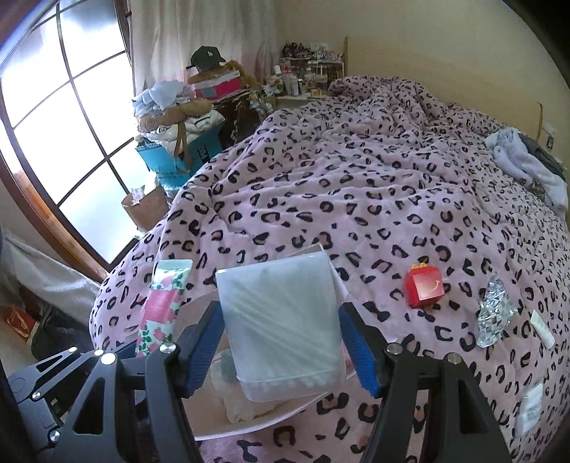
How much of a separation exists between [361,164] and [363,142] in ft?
0.458

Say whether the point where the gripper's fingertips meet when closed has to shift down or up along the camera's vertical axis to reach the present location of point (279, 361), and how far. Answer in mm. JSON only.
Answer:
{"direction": "down", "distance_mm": 24}

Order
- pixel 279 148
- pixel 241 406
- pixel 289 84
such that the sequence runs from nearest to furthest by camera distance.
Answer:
pixel 241 406 → pixel 279 148 → pixel 289 84

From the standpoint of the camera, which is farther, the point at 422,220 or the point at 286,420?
the point at 422,220

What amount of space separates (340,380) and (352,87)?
1239mm

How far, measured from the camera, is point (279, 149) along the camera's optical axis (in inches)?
23.30

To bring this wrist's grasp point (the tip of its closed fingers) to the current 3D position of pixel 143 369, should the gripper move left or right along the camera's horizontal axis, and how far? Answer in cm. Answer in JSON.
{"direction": "left", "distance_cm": 5.5}

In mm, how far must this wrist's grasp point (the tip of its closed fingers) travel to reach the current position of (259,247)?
265

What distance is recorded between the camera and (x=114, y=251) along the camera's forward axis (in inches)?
44.70

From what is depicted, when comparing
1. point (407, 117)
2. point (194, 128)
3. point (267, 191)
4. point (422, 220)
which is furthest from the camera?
point (194, 128)

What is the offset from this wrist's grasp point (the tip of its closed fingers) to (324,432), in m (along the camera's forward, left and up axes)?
(0.078, -0.056, -0.210)

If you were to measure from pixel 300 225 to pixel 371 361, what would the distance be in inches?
13.82

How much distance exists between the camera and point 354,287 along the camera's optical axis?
0.325m

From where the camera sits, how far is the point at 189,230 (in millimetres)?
434

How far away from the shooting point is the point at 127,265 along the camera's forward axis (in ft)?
1.447

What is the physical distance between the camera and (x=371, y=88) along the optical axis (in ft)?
2.831

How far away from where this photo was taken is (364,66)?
1.107 metres

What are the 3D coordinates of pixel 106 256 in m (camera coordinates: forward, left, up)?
(1.086, 1.124, -0.066)

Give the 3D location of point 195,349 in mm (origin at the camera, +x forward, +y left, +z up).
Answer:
(76, 34, -41)

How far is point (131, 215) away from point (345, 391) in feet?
3.762

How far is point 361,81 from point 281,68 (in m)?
0.790

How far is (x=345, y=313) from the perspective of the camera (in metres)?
0.104

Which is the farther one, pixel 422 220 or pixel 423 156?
pixel 423 156

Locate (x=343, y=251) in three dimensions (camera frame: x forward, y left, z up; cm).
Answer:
(36.7, -10.8, -0.9)

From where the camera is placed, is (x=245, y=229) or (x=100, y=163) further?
(x=100, y=163)

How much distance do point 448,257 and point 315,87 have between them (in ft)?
4.957

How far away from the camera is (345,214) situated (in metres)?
0.417
